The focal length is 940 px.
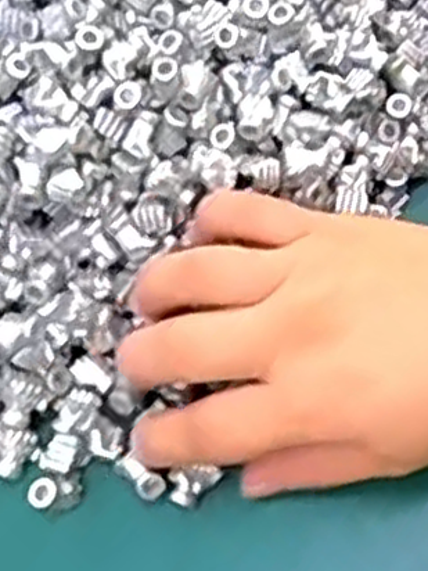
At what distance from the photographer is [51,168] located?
0.341 metres

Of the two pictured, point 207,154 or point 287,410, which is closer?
point 287,410

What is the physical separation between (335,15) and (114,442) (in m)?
0.179

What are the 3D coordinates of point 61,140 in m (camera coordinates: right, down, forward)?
(-0.053, -0.051, 0.334)

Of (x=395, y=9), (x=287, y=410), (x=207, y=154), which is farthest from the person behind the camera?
(x=395, y=9)

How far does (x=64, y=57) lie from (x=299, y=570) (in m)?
0.194

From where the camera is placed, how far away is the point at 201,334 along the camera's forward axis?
0.300 m

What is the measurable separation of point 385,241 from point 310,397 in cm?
5.7

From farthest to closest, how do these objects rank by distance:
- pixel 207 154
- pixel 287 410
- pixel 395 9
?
pixel 395 9 → pixel 207 154 → pixel 287 410

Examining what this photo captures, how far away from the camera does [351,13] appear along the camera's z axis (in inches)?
14.03

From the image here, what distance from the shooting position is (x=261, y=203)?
319 millimetres

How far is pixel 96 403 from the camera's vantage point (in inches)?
13.88

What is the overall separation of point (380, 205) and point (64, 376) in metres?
0.133

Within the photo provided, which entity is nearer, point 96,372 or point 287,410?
point 287,410

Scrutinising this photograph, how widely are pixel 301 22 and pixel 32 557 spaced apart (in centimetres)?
21.0

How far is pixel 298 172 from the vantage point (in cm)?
33.8

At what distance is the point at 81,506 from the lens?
1.128ft

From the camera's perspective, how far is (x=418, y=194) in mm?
377

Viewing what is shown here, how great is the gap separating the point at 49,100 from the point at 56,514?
0.143m

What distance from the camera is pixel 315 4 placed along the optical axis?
0.366m

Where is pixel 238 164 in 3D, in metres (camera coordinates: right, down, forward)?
(0.009, -0.044, 0.339)

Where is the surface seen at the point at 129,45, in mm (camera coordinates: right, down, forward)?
(-31, -87, 340)
